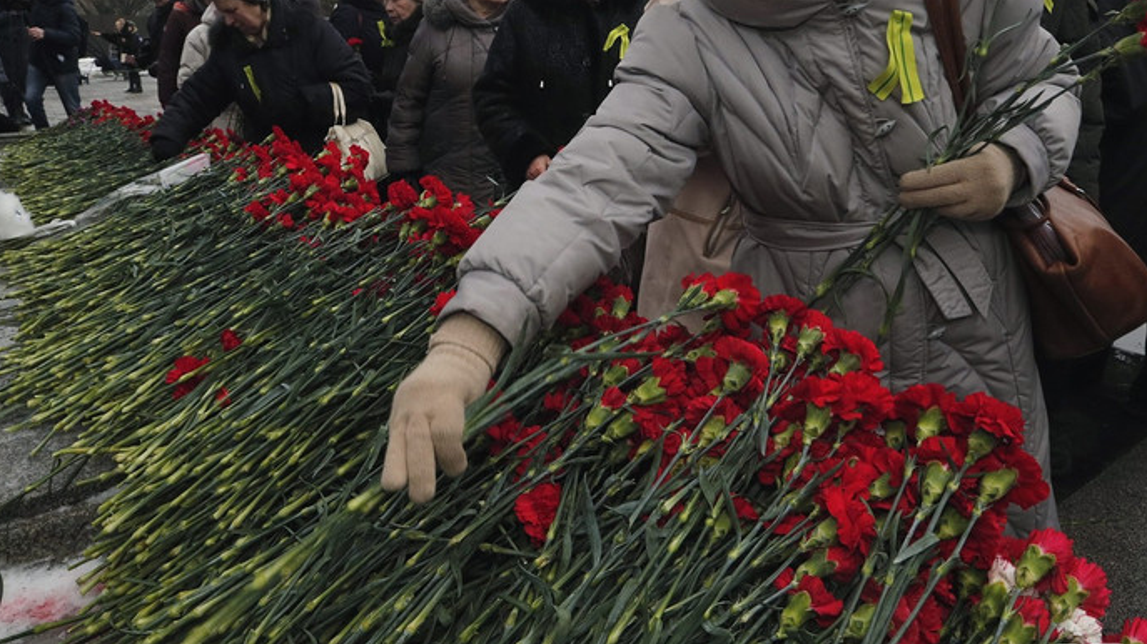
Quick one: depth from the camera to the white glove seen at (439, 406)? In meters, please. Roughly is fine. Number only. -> 0.77
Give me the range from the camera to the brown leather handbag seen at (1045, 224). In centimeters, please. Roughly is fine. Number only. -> 107
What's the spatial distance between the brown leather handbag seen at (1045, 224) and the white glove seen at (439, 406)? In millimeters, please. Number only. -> 714
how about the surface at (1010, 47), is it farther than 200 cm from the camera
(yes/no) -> No
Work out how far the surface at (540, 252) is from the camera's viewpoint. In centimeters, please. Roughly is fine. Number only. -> 85
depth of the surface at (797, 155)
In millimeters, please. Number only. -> 998
